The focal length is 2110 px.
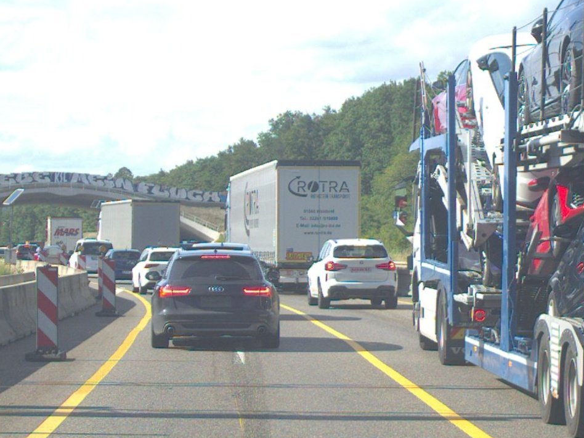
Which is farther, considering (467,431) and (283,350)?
(283,350)

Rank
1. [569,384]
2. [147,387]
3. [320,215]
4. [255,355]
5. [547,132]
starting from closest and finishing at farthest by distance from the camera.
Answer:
[569,384] → [547,132] → [147,387] → [255,355] → [320,215]

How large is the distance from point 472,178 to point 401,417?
22.9 ft

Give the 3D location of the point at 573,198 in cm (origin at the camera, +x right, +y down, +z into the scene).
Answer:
(267, -20, 2007)

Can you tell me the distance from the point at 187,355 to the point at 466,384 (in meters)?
6.51

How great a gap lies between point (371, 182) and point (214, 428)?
152 feet

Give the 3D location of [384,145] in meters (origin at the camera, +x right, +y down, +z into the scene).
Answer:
(2.75, -2.20, 63.40)

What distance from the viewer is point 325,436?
1659 centimetres

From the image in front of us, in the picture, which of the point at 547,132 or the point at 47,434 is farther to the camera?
the point at 547,132

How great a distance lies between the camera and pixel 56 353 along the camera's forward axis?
27056 millimetres

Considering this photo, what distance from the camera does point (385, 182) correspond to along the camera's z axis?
208 ft

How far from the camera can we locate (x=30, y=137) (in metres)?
16.9

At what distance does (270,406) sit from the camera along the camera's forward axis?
19546 millimetres

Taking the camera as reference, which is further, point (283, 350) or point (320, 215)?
point (320, 215)

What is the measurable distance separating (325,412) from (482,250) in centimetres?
666

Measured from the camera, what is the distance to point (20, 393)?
2084 cm

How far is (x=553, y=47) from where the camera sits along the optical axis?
81.0 feet

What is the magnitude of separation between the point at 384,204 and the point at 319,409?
144 feet

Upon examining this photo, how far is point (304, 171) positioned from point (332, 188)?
1.05 meters

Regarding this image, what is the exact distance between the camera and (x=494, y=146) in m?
25.1

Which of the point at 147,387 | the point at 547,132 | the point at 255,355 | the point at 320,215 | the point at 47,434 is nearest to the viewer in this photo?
the point at 47,434

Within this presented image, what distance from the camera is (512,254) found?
2429 centimetres

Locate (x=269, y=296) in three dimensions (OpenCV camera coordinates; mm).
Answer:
(-318, 1066, 29475)
